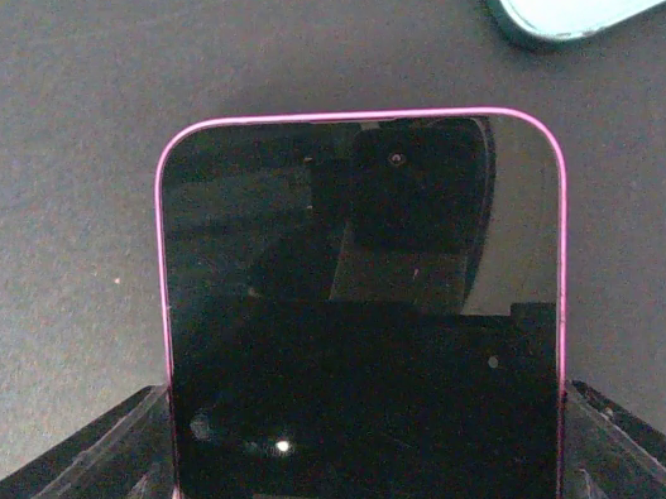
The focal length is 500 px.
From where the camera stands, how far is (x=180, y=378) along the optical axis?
91 millimetres

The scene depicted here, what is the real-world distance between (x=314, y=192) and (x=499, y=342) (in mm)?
41

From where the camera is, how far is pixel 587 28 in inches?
3.35

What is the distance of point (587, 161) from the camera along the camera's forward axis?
3.64 inches

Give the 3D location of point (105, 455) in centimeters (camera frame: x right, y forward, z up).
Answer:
(-3.2, 7.1, -2.9)

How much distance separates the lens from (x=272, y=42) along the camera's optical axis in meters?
0.097

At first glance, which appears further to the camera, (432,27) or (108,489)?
(432,27)

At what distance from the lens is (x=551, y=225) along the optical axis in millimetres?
82

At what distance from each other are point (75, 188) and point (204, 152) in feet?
0.112

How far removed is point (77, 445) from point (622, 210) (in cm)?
10.0

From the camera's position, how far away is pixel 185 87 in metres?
0.099

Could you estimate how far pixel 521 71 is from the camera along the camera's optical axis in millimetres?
92

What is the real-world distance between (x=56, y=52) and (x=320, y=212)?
6.6 centimetres

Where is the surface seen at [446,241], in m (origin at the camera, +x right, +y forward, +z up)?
(0.019, 0.083, 0.001)

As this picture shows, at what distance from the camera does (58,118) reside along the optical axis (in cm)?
10.2

